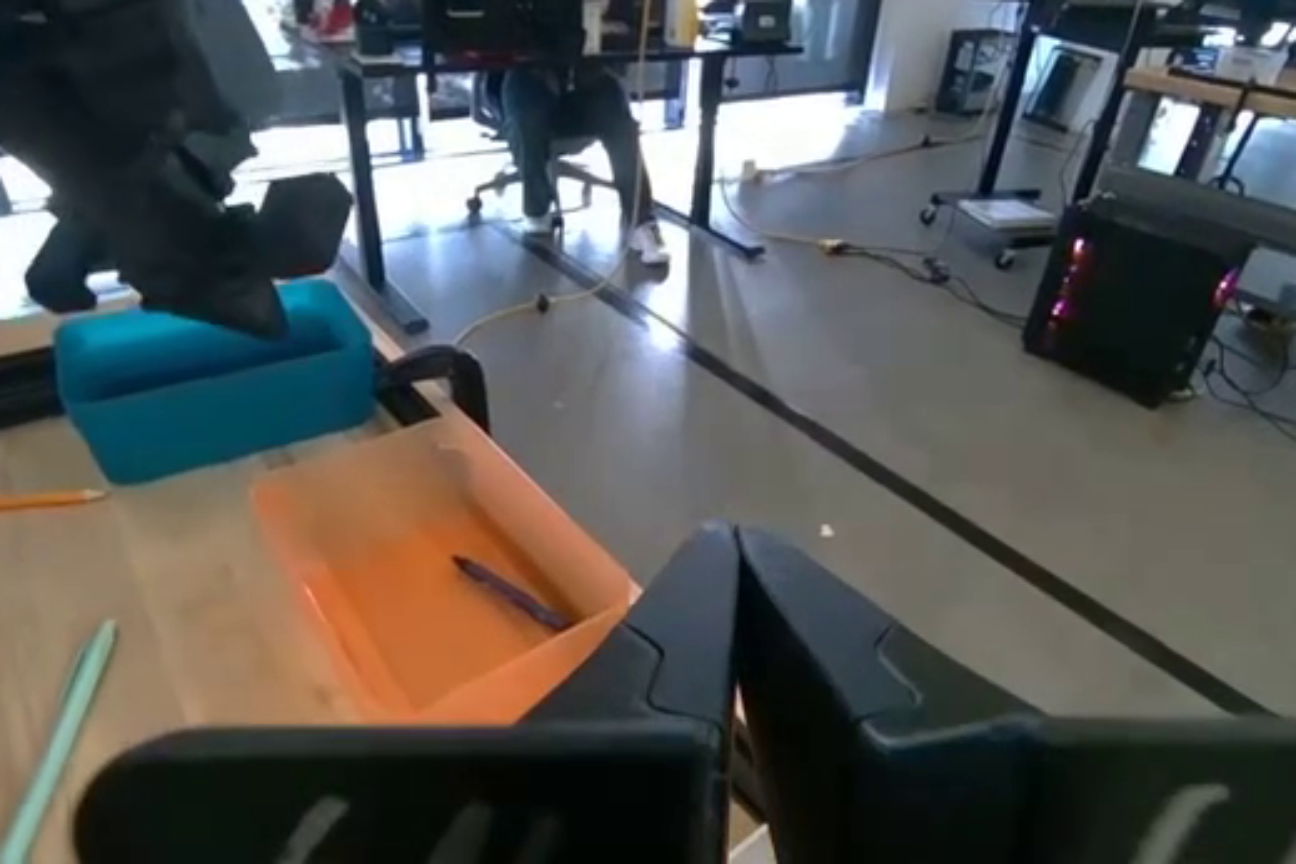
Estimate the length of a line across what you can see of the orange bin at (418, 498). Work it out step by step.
True size ≈ 13.9 cm
Opposite edges: (325, 635), (556, 505)
Size in the image = √((556 - 325)² + (635 - 505)²) = 265 px
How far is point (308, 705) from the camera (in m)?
0.39
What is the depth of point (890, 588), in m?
1.72
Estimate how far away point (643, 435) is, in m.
2.14
